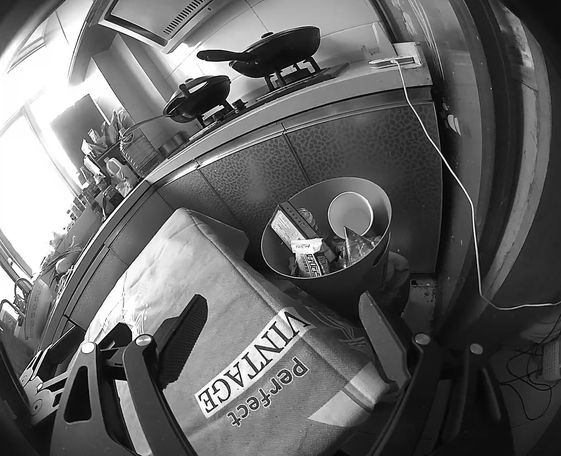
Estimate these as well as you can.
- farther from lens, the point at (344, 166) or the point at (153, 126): the point at (153, 126)
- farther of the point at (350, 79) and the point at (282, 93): the point at (282, 93)
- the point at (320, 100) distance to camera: 379 millimetres
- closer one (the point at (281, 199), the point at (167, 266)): the point at (167, 266)
